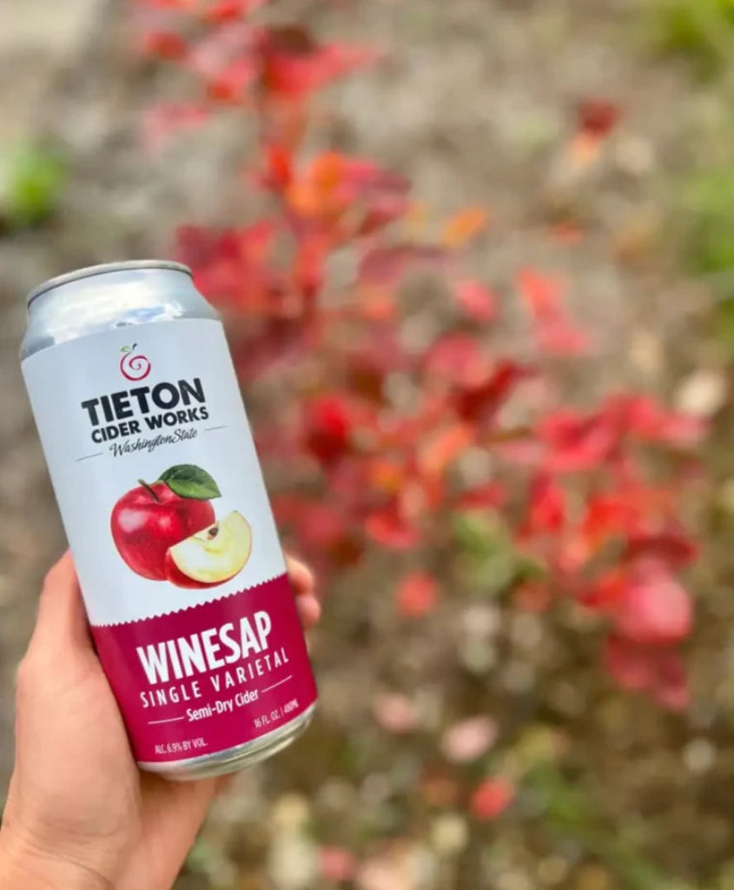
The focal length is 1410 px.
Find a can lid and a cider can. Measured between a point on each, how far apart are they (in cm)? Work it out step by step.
Can lid: at (104, 270), depth ≈ 44.6 cm
Cider can: at (168, 516), depth ≈ 44.3 cm
Gap in the image plane ≈ 8.0 cm
Depth gap = 44.6 − 44.3 = 0.3 cm
Straight-line distance = √(gap in the image plane² + depth gap²) = √(8.0² + 0.3²) = 8.0 cm
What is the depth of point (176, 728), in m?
0.45
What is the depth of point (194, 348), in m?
0.45
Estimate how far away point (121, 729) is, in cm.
46.2
